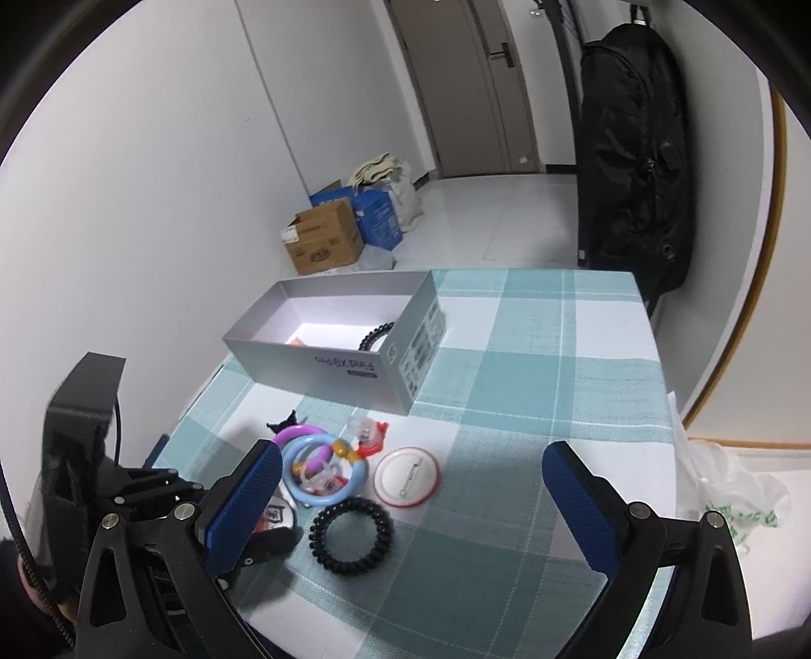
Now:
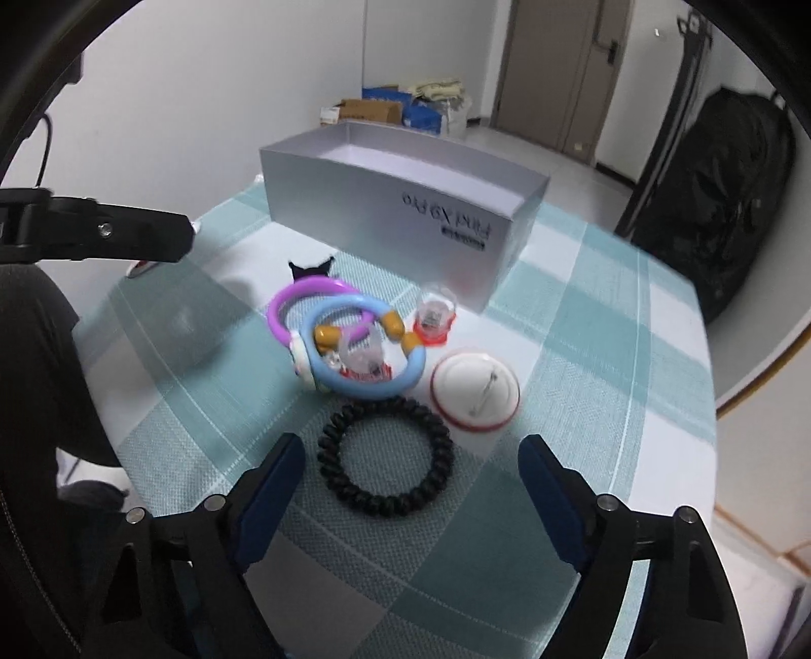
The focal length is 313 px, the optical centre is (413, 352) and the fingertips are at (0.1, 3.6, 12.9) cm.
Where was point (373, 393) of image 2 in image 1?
[333, 500]
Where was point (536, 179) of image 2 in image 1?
[418, 280]
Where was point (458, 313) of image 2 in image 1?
[389, 421]
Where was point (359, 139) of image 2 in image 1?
[293, 292]
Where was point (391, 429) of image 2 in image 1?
[350, 520]
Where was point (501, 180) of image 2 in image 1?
[399, 289]
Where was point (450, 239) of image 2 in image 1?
[356, 376]
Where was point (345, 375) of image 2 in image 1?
[315, 494]
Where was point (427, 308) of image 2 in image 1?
[360, 430]
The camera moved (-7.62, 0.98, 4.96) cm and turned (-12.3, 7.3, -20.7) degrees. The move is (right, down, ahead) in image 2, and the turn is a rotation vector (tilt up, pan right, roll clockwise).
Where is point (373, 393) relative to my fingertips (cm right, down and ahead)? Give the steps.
In image 1: (333, 500)
Lens distortion: too large to triangulate
Estimated depth ≈ 11.9 cm
Right of the camera = (x - centre x) · depth / focal length = (373 - 413) · 11.9 / 313 = -1.5 cm
Down from the camera = (y - centre y) · depth / focal length = (393 - 352) · 11.9 / 313 = 1.6 cm
From the fingertips = (right, down, depth) - fingertips = (-1.5, 1.6, 11.9) - (0.1, 3.6, 12.9) = (-1.6, -2.0, -1.0) cm
Is that point where the fingertips would close? no
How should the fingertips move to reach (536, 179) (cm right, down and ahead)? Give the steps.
In image 1: (418, 280)
Lens distortion: too large to triangulate
Estimated depth ≈ 17.8 cm
Right of the camera ≈ 8.4 cm
Down from the camera ≈ -11.7 cm
From the fingertips = (right, down, depth) - fingertips = (8.4, -11.7, 17.8) - (0.1, 3.6, 12.9) = (8.3, -15.3, 4.9) cm
Is that point where the fingertips would close? no
